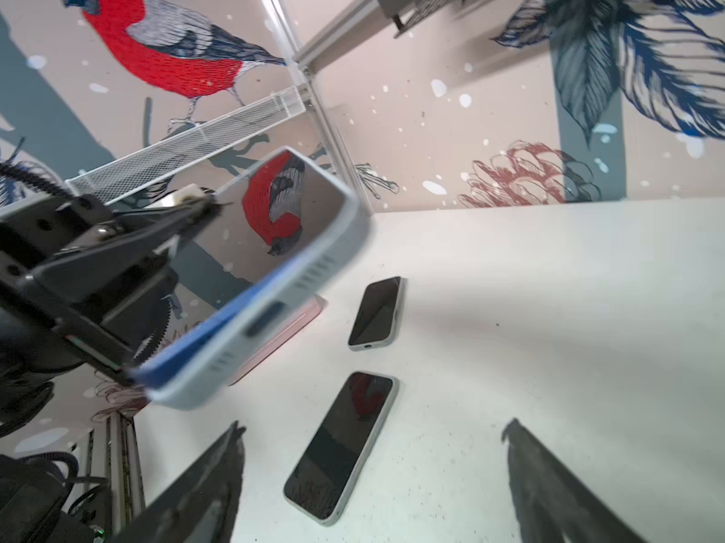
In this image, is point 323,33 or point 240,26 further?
point 240,26

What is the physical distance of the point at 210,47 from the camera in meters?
0.674

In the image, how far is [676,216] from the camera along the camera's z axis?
0.386 m

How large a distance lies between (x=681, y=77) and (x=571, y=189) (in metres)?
0.183

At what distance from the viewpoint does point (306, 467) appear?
33.2 centimetres

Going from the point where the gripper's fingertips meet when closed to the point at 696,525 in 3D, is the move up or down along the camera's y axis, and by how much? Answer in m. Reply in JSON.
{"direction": "down", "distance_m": 0.100}

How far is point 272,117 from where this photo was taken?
2.275ft

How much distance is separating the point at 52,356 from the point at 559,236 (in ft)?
1.841

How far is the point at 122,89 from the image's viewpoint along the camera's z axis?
0.598 meters

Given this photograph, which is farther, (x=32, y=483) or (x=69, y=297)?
(x=32, y=483)

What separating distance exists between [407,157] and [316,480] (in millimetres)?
642

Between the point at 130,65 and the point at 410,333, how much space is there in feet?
2.306

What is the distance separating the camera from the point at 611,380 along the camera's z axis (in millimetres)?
270

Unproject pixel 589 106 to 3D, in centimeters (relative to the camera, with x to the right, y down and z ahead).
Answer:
(34.3, -23.2, 44.2)

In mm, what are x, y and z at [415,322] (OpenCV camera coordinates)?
(80, 70, 452)

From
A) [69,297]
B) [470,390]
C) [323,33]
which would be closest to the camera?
[69,297]

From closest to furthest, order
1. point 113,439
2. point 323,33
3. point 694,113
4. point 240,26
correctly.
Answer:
point 694,113 < point 113,439 < point 323,33 < point 240,26

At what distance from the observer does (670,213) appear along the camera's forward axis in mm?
394

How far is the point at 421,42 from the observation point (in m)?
0.565

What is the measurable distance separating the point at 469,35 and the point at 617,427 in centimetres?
55.8

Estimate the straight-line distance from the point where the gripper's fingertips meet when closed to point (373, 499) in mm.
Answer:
240

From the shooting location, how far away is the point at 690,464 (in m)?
0.206

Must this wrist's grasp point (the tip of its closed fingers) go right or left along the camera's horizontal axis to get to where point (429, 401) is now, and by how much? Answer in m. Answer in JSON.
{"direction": "right", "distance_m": 0.071}

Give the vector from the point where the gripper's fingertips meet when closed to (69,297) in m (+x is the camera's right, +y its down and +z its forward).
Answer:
(-0.147, -0.038, 0.060)

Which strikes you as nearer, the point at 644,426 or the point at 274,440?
the point at 644,426

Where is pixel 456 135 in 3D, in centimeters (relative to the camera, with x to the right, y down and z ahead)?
(19.6, -26.2, 61.7)

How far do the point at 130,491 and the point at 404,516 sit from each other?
0.413 m
